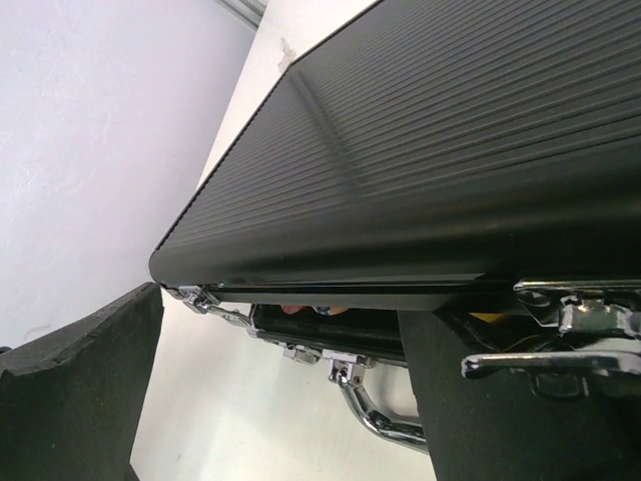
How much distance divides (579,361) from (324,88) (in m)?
0.198

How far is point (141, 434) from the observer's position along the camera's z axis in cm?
45.0

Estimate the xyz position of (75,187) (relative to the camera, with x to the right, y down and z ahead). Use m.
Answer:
(-0.348, -0.075, 0.584)

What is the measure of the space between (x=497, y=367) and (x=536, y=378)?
1.0 centimetres

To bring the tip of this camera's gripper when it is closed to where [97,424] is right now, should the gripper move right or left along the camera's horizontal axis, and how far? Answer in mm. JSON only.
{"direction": "left", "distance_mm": 35}

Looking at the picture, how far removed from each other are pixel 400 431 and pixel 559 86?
0.171 meters

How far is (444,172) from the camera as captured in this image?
0.350 feet

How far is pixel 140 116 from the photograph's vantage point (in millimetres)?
640

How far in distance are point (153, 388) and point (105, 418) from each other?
1.387ft

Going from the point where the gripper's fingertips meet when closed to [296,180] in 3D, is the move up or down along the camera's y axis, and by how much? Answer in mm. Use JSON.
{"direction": "up", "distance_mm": 40}

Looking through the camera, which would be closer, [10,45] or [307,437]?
[307,437]

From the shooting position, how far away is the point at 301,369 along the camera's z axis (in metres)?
0.295

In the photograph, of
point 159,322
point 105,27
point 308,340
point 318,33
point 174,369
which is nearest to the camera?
point 159,322

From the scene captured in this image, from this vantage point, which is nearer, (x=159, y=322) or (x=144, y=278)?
(x=159, y=322)

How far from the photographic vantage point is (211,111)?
2.328 ft

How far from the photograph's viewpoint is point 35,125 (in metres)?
0.555

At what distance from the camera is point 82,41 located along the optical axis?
1.944 feet

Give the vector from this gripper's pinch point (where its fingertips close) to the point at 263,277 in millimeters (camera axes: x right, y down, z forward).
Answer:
(-6, -4, 2)

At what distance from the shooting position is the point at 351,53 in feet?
0.820

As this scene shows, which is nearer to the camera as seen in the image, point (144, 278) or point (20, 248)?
point (20, 248)

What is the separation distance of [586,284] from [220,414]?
0.330 meters

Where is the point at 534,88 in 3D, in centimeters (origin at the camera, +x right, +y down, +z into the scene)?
(5.1, -3.6, 10.7)

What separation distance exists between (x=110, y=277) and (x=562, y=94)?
0.632 metres

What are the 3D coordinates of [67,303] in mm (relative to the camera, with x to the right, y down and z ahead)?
(-355, 88, 576)

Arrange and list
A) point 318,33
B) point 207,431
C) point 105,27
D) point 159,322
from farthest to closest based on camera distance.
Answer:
point 105,27 > point 318,33 > point 207,431 > point 159,322

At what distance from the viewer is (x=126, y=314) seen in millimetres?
109

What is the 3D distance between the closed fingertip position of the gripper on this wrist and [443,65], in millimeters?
95
